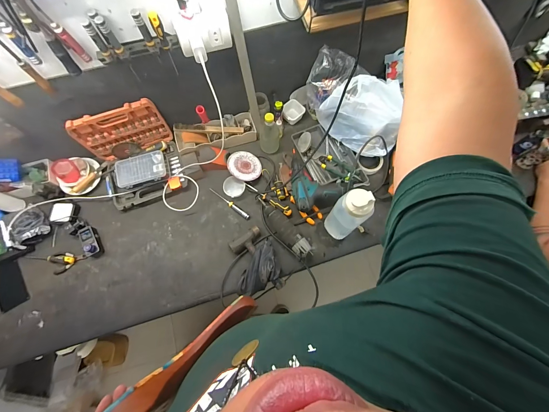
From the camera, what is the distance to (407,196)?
0.255 metres

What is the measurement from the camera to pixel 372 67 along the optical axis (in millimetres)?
848

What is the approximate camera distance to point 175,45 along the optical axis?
0.615 meters

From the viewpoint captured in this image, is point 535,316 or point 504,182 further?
point 504,182

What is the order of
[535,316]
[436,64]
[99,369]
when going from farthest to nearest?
1. [99,369]
2. [436,64]
3. [535,316]

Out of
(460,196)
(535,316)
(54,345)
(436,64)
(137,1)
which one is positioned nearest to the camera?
(535,316)

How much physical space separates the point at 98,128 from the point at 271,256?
0.641 metres

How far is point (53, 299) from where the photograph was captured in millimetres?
781

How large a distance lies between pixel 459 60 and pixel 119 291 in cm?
96.7

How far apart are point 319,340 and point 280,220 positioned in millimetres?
559

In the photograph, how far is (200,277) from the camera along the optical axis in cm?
81.6

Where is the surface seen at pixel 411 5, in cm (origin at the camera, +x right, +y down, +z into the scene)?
(19.3, -28.2, 35.8)

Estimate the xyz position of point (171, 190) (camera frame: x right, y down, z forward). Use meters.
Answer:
(-0.345, -0.052, 0.849)

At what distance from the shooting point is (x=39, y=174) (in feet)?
2.763

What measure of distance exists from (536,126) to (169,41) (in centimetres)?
125.9

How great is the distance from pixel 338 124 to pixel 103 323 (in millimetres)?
982

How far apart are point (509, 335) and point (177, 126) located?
3.013 feet

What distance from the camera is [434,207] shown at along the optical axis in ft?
0.740

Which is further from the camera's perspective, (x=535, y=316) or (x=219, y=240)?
(x=219, y=240)

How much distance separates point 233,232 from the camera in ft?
2.792

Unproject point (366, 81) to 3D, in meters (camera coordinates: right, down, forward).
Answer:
(0.279, -0.378, 0.774)

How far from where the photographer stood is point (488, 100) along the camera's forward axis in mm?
248

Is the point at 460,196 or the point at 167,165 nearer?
the point at 460,196
